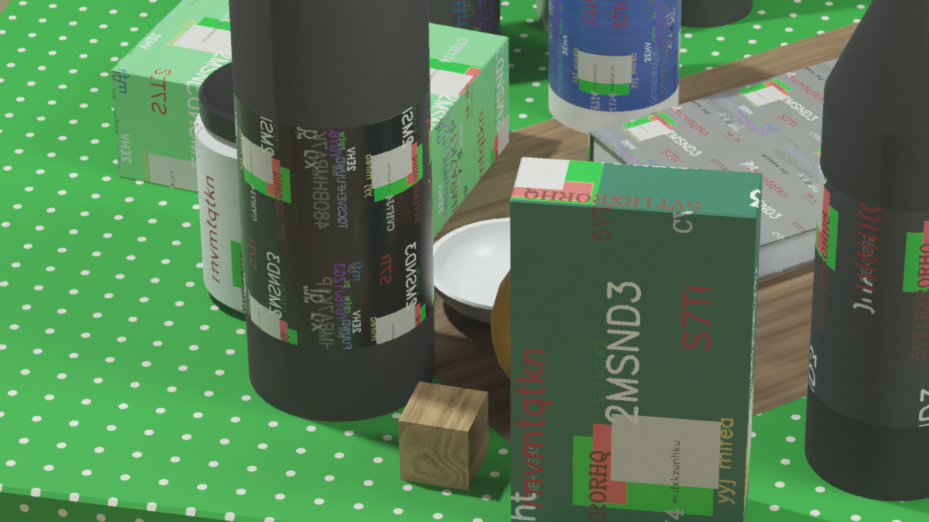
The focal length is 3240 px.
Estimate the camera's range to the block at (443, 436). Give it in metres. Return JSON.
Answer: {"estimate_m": 1.43}
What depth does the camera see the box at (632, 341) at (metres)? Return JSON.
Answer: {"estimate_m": 1.36}
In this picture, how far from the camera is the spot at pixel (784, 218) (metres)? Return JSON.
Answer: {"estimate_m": 1.60}
